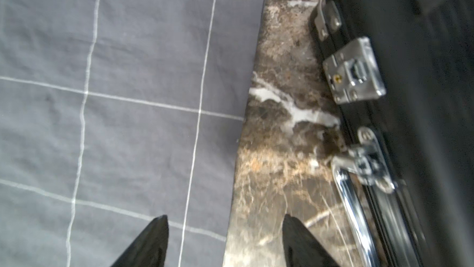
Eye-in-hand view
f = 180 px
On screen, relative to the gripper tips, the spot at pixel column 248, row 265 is lower.
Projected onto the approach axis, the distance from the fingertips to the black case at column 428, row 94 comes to 0.009 m.
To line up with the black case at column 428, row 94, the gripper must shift right.
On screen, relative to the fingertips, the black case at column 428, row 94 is higher.
